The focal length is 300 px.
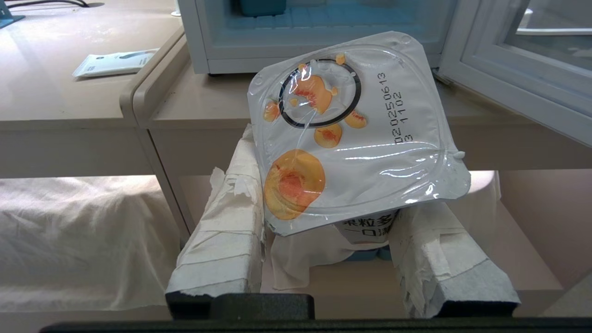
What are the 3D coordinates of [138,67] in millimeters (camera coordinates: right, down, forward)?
(-244, -151, 453)

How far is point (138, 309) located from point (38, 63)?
0.551 meters

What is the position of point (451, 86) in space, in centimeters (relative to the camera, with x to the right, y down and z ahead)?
(21.4, -11.3, 41.8)

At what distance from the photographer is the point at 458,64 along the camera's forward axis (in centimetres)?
37.5

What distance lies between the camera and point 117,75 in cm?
45.2

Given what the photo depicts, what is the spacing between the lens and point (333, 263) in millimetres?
745

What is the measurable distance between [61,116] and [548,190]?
1.017 metres

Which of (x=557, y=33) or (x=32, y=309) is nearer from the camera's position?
(x=557, y=33)

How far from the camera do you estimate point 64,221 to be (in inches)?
25.90

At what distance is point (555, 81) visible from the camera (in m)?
0.294

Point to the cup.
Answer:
(351, 134)

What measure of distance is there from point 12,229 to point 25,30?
1.436 ft

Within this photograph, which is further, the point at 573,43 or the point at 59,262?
the point at 59,262

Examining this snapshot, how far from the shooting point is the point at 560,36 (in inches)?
12.22

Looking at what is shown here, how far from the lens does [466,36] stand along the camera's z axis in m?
0.355

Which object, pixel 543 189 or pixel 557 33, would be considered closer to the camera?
pixel 557 33

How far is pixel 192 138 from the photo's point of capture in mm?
381

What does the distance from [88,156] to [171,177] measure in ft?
0.360
